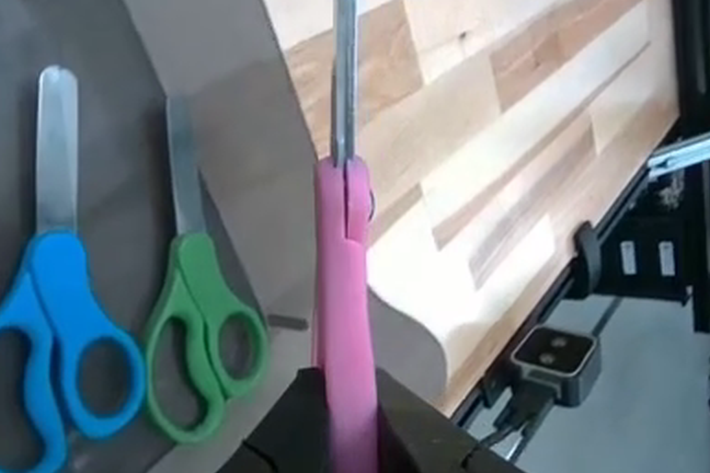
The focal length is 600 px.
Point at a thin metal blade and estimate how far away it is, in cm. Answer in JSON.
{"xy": [57, 116], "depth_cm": 18.2}
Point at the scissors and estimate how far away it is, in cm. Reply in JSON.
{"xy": [50, 308], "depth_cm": 18.1}
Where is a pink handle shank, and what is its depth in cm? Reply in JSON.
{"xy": [344, 354], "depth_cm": 9.5}
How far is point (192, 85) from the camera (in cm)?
22.2
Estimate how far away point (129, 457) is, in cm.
21.2
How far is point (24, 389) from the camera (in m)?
0.18
